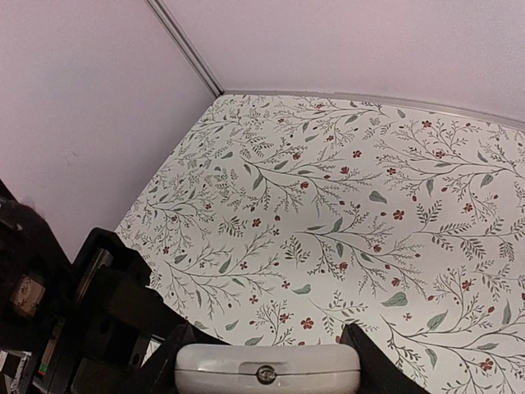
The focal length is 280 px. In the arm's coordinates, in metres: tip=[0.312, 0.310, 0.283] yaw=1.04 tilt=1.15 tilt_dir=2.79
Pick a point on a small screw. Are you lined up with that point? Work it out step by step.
Small screw: pixel (267, 372)
Spot straight below the gripper: (351, 367)
Gap right in the picture ≈ 0.012 m (measured in the arm's xy plane; from this camera angle, the point appears left of the landing spot)
Gap up in the picture ≈ -0.014 m
Picture right, in the arm's axes = (cos(yaw), sin(yaw)) = (cos(1.04), sin(1.04)) = (0.506, 0.862)
Picture up, in the arm's axes = (-sin(yaw), cos(yaw)) = (-0.862, 0.506)
Move = gap right * picture right + gap up * picture up = 0.012 * (0.506, 0.862) + (-0.014) * (-0.862, 0.506) = (0.018, 0.003) m
Goal = tip + move = (0.312, 0.310) + (0.018, 0.003) = (0.330, 0.313) m
Length of the move = sqrt(0.018^2 + 0.003^2) = 0.018 m
Lined up (within 0.02 m)? 0.018 < 0.02, so yes
